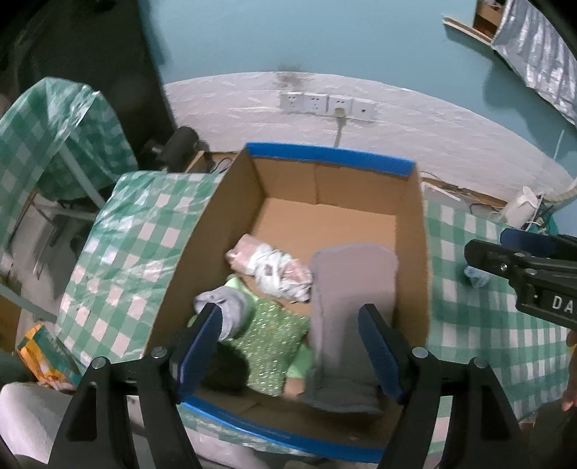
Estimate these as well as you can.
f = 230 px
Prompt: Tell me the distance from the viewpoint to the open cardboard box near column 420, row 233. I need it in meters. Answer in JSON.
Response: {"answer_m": 0.198}

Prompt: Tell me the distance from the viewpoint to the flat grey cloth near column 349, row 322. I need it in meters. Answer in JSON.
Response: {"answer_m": 0.223}

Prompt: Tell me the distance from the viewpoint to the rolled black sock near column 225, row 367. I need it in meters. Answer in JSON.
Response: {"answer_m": 0.200}

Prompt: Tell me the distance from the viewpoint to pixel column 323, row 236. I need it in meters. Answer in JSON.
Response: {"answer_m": 0.328}

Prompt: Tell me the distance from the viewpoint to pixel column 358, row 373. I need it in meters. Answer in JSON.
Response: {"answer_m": 0.179}

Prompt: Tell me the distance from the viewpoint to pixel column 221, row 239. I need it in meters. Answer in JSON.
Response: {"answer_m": 0.273}

